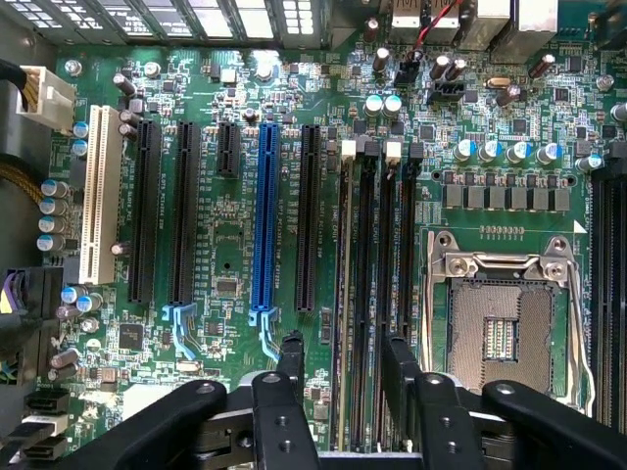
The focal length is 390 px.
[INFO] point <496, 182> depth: 7.5 in
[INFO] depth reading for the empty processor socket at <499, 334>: 7.3 in
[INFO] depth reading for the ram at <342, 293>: 7.4 in
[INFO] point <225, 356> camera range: 7.5 in
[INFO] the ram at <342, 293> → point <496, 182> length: 3.7 in
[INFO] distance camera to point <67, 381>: 7.6 in
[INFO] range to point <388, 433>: 7.2 in
